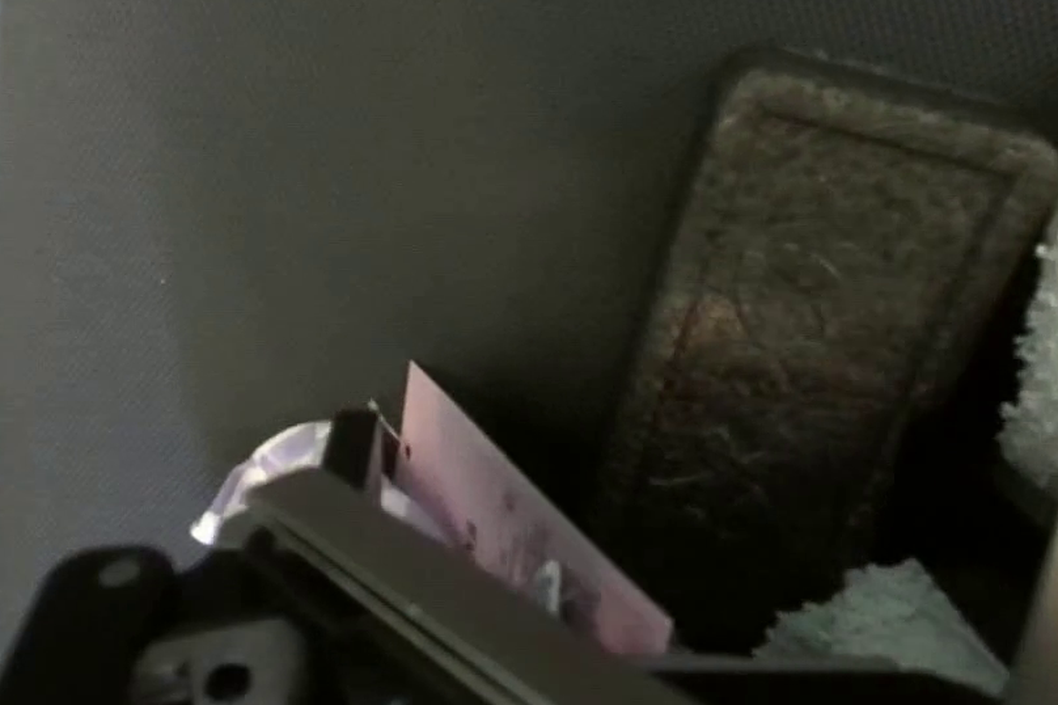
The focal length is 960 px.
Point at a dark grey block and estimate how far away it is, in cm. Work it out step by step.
Location: (870, 197)
Edge pixels: (651, 313), (932, 407)
Size in pixels = sqrt((932 - 651)**2 + (407 - 313)**2) = 296 px
Real size ~ 5.1 cm
Distance from the camera = focal length * real size / size in pixels = 960 * 5.1 / 296 = 16.5 cm
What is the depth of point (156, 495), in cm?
24.4
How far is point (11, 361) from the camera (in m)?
0.240
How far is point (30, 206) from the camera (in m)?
0.224
